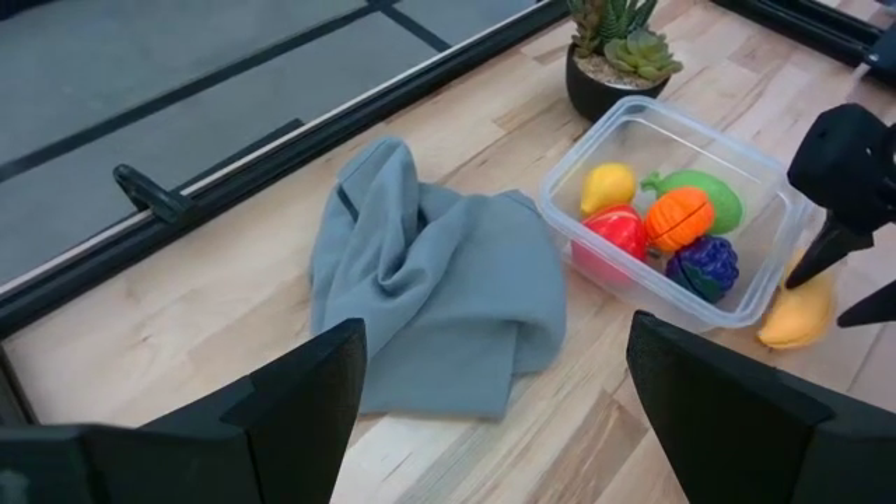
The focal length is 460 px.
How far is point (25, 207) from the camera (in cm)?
136.7
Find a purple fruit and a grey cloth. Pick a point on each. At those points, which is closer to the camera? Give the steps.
Purple fruit: pixel (702, 266), depth: about 32.8 cm
Grey cloth: pixel (437, 265), depth: about 29.2 cm
Comparison: 29.2 < 32.8
Closer: grey cloth
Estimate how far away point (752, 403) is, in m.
0.066
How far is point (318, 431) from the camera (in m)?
0.079
